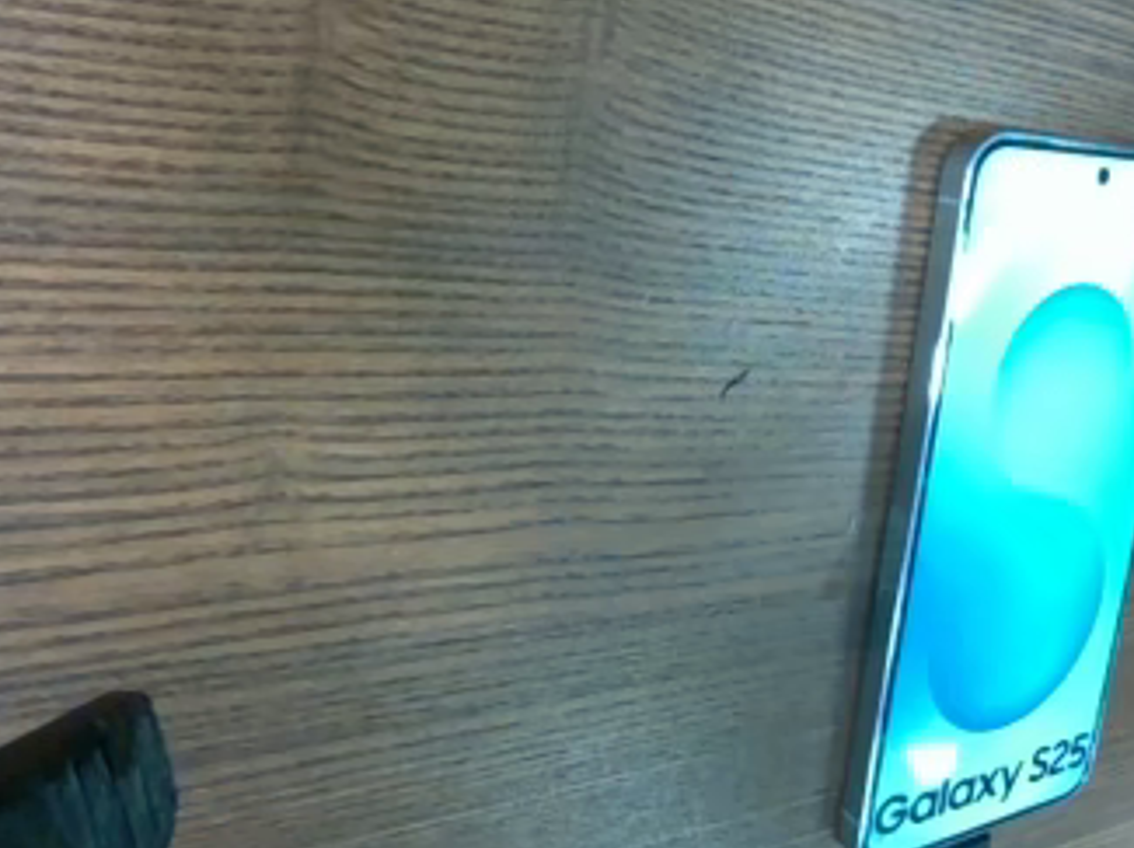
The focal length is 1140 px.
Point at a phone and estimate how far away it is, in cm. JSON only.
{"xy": [1069, 218], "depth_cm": 20.7}
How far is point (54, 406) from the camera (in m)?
0.127
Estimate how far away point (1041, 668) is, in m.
0.238
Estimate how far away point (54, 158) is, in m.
0.121
